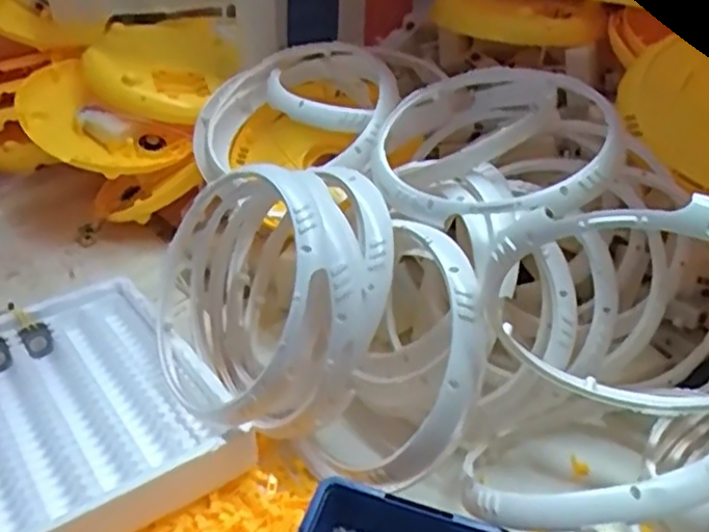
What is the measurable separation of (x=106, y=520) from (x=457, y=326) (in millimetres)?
243

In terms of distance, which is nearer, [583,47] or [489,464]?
[489,464]

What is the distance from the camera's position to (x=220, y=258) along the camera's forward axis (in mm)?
595

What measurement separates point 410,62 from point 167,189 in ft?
0.982

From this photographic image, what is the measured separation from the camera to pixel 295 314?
0.437 metres

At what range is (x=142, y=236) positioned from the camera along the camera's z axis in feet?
2.543

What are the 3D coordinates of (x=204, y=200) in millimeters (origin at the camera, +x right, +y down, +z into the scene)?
(-116, -51, 554)

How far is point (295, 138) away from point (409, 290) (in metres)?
0.228

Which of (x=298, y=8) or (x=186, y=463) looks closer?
(x=186, y=463)

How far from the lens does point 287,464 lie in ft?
1.695

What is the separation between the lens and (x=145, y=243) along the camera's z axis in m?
0.775

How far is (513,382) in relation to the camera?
0.505 metres

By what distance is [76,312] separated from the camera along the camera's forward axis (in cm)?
63.0

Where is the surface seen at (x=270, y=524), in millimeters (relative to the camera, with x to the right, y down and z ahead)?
(-54, 166, 461)

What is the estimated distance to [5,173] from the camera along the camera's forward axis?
2.778 ft

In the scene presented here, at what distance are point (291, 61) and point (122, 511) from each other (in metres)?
0.464

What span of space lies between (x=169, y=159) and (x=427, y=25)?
0.313m

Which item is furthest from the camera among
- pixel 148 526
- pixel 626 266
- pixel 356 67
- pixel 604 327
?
pixel 356 67

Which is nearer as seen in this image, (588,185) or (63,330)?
(588,185)

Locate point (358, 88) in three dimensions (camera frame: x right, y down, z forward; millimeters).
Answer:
(4, -180, 728)

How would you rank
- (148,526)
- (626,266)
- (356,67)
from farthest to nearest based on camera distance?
(356,67)
(626,266)
(148,526)

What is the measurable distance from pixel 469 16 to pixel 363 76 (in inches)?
5.36

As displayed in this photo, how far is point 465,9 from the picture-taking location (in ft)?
2.453
